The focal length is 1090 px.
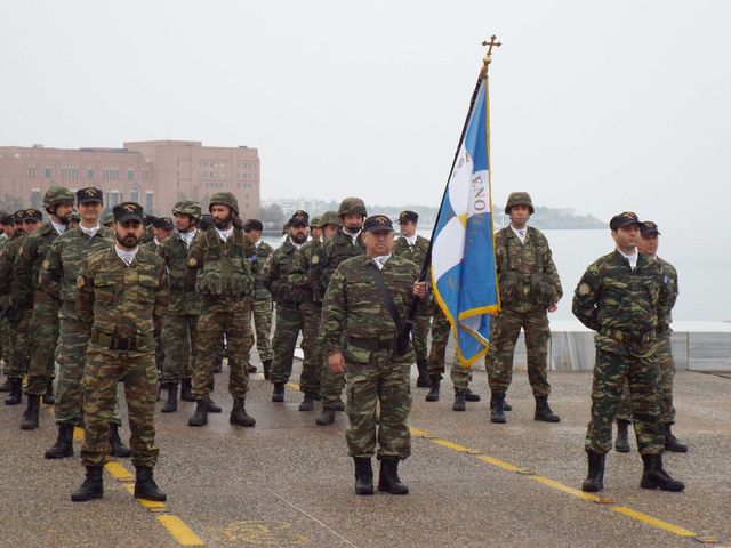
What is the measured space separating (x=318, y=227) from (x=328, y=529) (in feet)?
22.2

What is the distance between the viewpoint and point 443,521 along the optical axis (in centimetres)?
721

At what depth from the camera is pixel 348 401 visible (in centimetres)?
822

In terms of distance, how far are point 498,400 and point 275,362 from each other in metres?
2.68

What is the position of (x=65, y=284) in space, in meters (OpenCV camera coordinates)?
(-2.60, 0.09, 9.41)

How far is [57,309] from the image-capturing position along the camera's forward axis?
10594 millimetres

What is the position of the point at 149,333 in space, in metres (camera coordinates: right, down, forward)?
(-1.58, 0.44, 7.91)

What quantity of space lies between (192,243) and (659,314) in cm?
476

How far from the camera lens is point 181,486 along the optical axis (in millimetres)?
8055

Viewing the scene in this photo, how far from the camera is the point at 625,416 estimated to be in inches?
395

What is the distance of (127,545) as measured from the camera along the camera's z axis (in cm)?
646

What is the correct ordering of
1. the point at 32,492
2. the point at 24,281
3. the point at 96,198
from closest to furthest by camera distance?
1. the point at 32,492
2. the point at 96,198
3. the point at 24,281

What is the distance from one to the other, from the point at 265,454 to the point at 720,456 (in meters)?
4.04

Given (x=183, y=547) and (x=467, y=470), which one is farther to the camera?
(x=467, y=470)

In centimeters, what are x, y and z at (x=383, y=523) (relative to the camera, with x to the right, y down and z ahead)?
(12, 164, 715)

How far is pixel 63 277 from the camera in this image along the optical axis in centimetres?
947

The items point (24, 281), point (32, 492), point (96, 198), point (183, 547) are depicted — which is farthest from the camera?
point (24, 281)

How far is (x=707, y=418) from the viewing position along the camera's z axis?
11.8m

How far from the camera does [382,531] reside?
695 cm

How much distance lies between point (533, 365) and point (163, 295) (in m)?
4.66

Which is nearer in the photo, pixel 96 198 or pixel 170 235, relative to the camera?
pixel 96 198

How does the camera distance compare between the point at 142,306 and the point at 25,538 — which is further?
the point at 142,306

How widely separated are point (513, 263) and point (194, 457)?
161 inches
